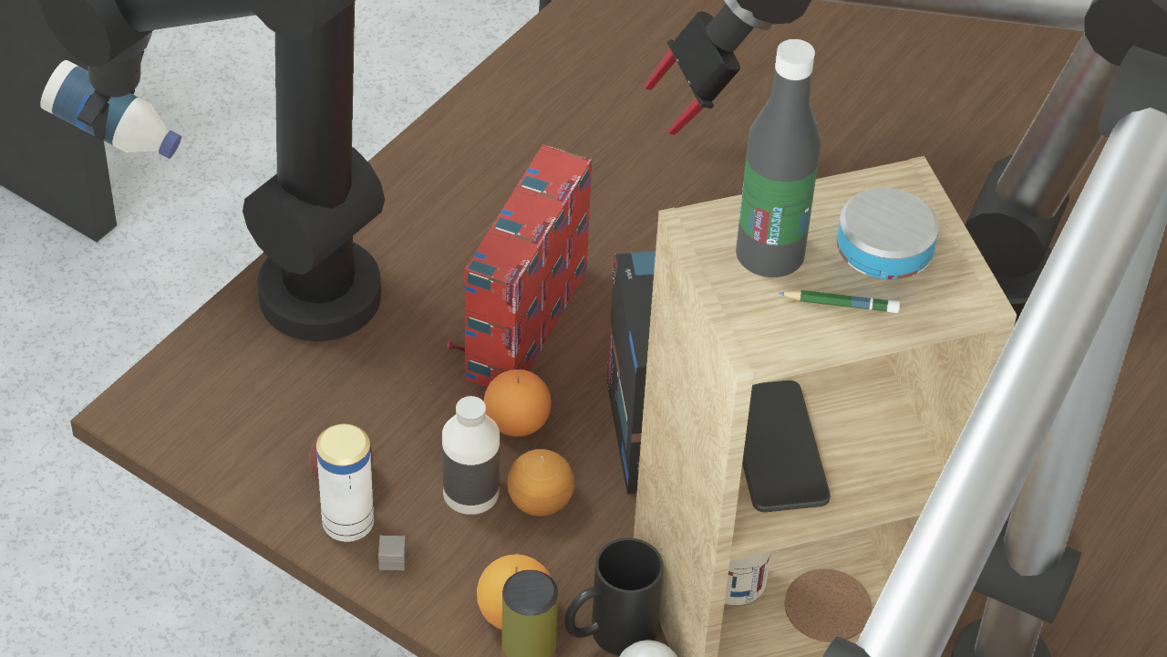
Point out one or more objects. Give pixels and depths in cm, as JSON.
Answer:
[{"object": "box", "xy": [527, 265], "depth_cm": 256.5}, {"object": "mug", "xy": [622, 596], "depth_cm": 238.1}]

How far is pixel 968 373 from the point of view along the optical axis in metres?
2.189

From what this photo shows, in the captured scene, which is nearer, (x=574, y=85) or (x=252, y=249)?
(x=574, y=85)

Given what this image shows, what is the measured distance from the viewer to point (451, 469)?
2.523m

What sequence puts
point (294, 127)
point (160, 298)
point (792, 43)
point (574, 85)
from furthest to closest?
point (160, 298), point (574, 85), point (294, 127), point (792, 43)

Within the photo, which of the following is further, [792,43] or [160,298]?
[160,298]

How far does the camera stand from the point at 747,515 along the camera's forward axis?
7.387ft

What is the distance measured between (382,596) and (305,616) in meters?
0.977

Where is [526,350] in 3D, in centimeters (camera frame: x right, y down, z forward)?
(-6.2, 2.4, 266.6)

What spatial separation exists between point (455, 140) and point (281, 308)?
0.360 metres

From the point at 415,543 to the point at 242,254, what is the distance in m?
1.454

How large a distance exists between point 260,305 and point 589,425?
39.9 cm

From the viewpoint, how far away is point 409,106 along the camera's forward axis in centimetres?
414.7

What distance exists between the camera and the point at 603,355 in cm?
272.2

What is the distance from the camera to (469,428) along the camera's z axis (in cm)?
248.8

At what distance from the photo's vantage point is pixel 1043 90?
3.035 metres

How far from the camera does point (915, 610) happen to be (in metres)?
1.728

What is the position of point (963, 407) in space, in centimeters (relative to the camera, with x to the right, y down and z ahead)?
(34.2, 7.1, 221.8)
